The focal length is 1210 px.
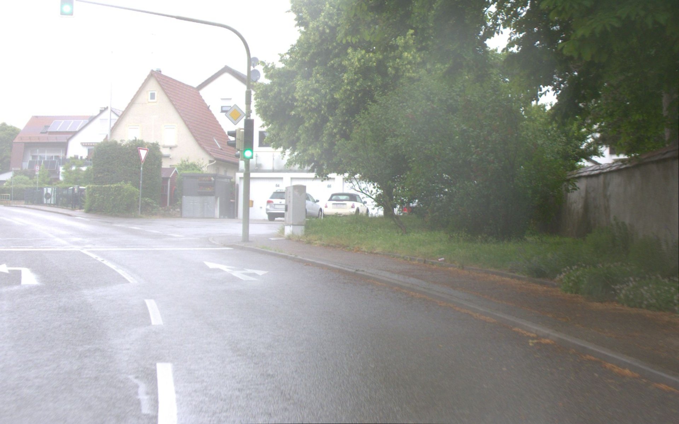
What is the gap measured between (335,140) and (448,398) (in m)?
26.7

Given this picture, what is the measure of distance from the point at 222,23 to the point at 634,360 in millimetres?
23827

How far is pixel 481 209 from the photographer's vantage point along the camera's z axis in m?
26.1

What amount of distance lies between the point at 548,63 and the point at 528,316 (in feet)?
36.3

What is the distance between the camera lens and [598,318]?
43.6 feet

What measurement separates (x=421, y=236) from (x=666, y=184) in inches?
290

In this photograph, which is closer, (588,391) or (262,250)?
(588,391)

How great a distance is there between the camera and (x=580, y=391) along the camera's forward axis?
907 cm

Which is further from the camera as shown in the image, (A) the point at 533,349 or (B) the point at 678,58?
(B) the point at 678,58

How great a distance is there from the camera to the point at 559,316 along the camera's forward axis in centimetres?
1328

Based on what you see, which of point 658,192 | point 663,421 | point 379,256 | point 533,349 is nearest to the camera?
point 663,421

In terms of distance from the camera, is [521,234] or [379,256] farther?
[521,234]

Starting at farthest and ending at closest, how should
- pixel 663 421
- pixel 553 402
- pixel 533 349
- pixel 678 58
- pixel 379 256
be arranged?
pixel 379 256 > pixel 678 58 > pixel 533 349 > pixel 553 402 > pixel 663 421

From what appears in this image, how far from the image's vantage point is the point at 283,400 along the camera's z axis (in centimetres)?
867

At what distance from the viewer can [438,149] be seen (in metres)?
27.2

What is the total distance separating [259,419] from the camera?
26.2 ft

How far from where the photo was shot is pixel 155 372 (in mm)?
9972

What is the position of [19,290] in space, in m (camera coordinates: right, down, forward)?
(-4.42, 1.15, 16.85)

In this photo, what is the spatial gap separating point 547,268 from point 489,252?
3.76 meters

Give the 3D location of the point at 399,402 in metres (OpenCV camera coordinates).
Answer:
(0.44, 1.39, 8.70)

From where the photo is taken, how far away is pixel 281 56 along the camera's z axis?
38.8 m

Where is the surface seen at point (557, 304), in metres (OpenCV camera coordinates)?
(2.68, 1.18, 14.76)

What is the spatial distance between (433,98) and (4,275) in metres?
10.9
